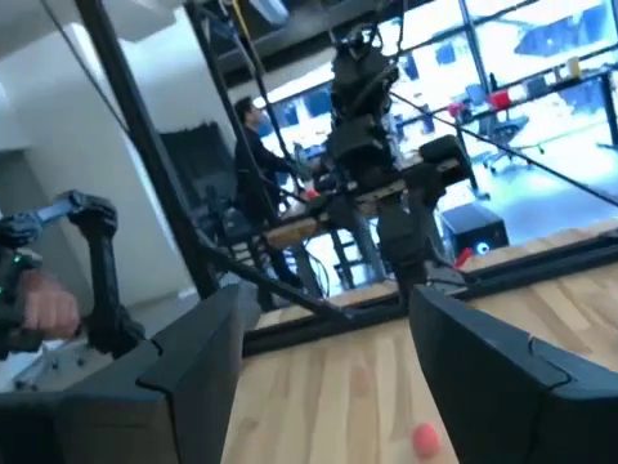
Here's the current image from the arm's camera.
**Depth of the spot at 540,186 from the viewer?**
3.49 m.

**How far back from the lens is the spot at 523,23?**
3.90 m.

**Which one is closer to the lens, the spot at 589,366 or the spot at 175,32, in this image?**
The spot at 589,366.

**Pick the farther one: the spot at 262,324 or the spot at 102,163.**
The spot at 102,163.

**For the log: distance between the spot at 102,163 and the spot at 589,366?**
4.36 m.

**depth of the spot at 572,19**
3.81 m.

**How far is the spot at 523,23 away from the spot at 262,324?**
4.22 m.

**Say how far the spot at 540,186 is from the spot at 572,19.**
1.63 m.

